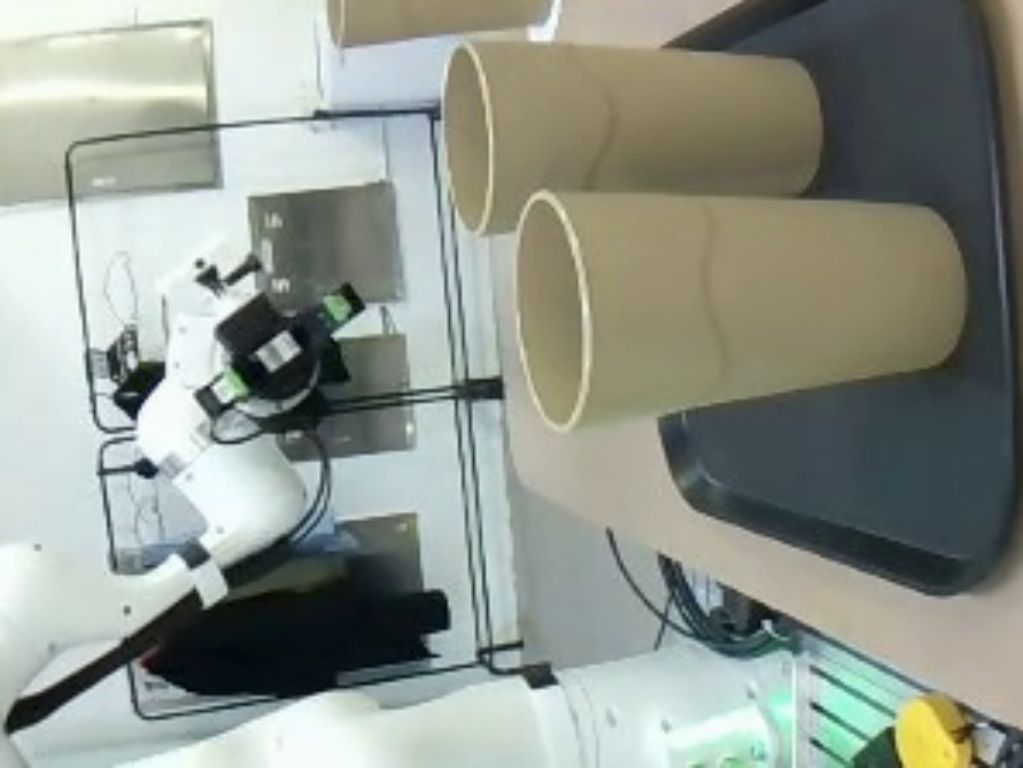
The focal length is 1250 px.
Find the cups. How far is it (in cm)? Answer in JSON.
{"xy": [742, 308], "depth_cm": 41.4}
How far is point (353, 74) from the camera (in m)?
4.091
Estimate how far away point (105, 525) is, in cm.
415.2
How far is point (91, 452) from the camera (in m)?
4.129
